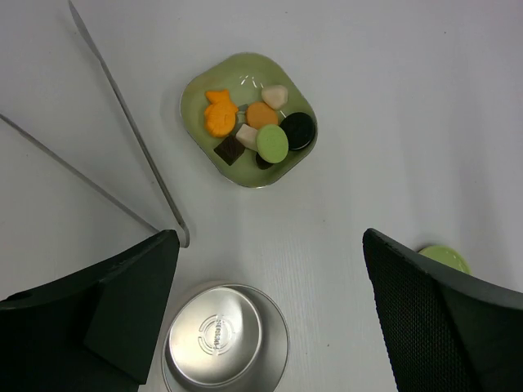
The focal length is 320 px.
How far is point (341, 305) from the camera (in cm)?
39.3
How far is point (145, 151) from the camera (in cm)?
34.4
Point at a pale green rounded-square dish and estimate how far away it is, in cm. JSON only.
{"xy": [243, 73], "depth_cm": 38.0}
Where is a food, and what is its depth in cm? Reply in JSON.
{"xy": [260, 114], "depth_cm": 38.7}
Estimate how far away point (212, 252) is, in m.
0.352
